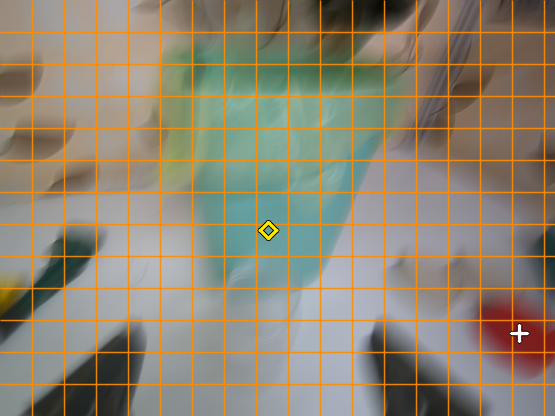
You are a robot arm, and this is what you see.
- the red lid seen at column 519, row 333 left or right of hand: Right
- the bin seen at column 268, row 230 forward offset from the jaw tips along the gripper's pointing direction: 0.139 m
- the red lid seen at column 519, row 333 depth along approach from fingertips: 0.115 m
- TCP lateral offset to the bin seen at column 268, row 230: 0.014 m right
